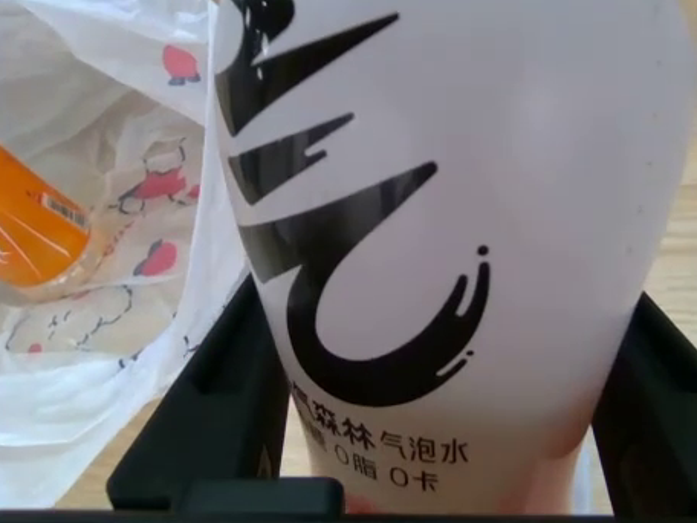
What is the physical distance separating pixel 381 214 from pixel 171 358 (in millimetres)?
231

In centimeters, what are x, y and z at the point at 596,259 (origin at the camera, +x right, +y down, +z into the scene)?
(3.2, 0.0, 6.2)

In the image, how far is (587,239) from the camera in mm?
60

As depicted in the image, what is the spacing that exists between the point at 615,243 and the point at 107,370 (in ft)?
0.972

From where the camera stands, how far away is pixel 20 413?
28.3 cm

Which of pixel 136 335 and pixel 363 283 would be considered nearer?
pixel 363 283

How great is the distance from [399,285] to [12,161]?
1.148ft

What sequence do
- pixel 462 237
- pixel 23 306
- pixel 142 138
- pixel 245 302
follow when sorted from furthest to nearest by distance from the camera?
pixel 142 138 → pixel 23 306 → pixel 245 302 → pixel 462 237

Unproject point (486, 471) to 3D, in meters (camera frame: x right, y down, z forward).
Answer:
(0.022, 0.034, 0.079)

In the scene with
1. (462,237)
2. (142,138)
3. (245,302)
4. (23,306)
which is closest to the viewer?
(462,237)

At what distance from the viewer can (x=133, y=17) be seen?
28.3cm

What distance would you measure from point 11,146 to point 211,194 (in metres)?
0.284

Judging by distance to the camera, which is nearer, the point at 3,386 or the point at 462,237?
the point at 462,237

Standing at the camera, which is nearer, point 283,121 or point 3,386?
point 283,121

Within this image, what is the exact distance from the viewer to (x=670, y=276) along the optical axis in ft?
0.810

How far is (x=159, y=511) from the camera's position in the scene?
0.216ft

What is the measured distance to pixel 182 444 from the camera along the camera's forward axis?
72mm

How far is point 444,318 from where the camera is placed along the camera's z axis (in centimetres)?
6.5

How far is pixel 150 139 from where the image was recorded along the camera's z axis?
1.456 feet

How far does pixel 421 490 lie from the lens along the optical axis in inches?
3.25

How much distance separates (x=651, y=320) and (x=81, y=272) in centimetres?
36.6

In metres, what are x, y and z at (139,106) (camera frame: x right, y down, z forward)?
(-0.177, -0.133, 0.442)

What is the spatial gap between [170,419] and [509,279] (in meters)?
0.053
